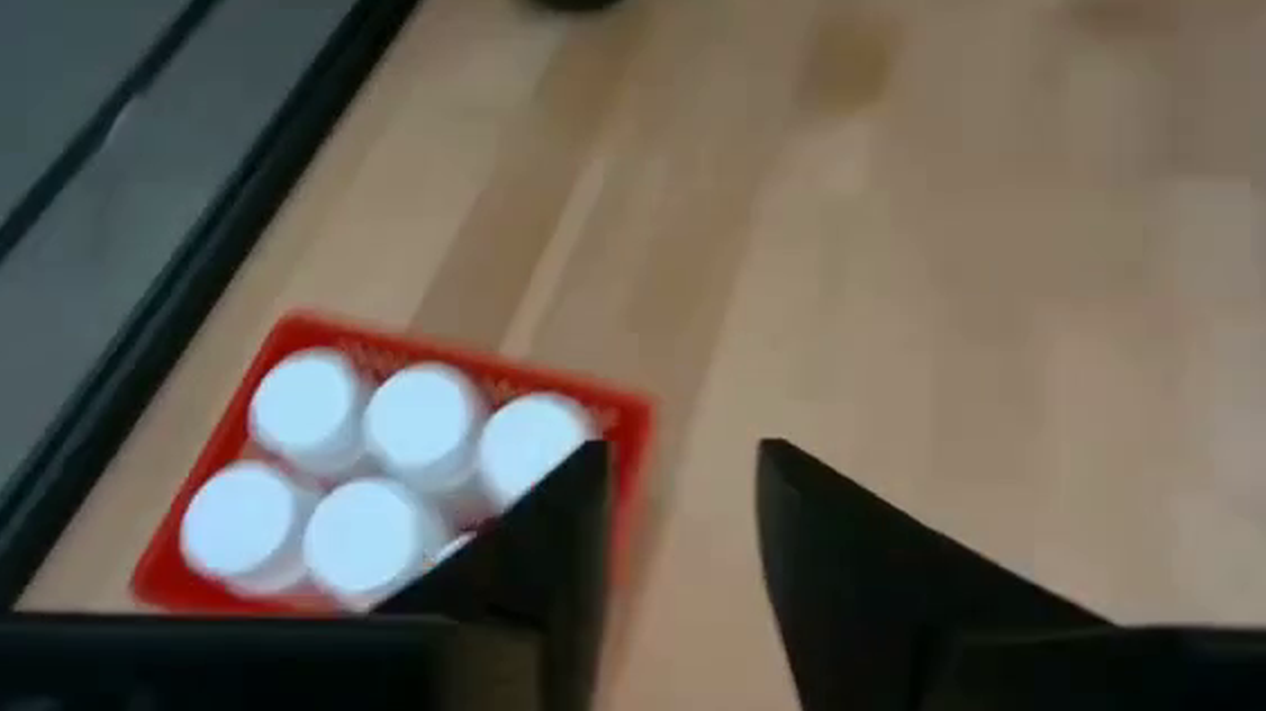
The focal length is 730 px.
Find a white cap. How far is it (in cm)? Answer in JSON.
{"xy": [540, 428], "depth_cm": 22.9}
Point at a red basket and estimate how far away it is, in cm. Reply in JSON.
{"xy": [169, 588], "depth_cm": 23.3}
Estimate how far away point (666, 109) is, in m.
0.392
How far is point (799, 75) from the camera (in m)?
0.398
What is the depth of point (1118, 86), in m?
0.381
